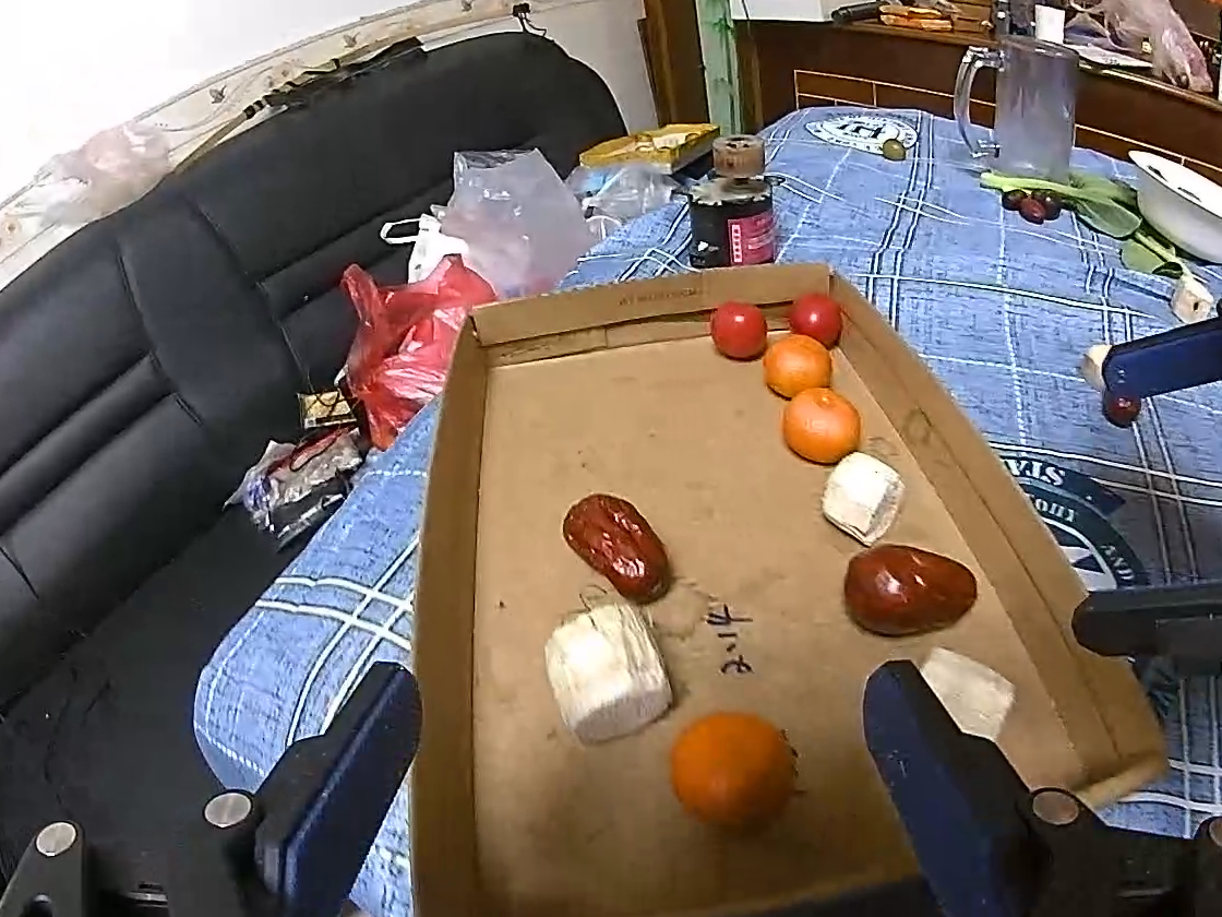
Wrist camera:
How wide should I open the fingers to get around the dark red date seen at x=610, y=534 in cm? 2.4
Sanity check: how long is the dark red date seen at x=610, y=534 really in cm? 4.4
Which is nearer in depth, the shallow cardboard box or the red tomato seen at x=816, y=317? shallow cardboard box
